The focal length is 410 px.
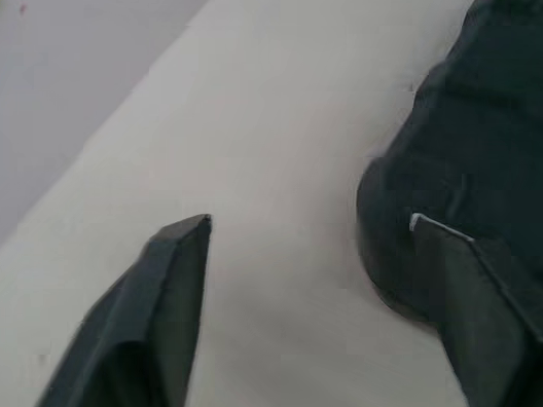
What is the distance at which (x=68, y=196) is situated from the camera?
0.237 m

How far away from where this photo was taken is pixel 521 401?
0.066 meters

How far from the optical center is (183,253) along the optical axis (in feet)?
0.256

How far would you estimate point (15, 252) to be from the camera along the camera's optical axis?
0.755 feet

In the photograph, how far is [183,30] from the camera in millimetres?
298

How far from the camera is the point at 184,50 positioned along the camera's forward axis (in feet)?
0.900

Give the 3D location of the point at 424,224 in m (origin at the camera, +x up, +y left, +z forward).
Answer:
(-0.006, -0.040, 0.105)

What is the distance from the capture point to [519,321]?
6.3 centimetres

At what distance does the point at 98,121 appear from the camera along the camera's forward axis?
266 mm

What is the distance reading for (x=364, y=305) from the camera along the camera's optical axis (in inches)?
6.07

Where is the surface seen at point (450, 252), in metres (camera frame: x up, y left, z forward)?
(-0.010, -0.037, 0.084)

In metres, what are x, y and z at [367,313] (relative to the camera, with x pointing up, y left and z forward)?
(-0.042, -0.036, 0.153)
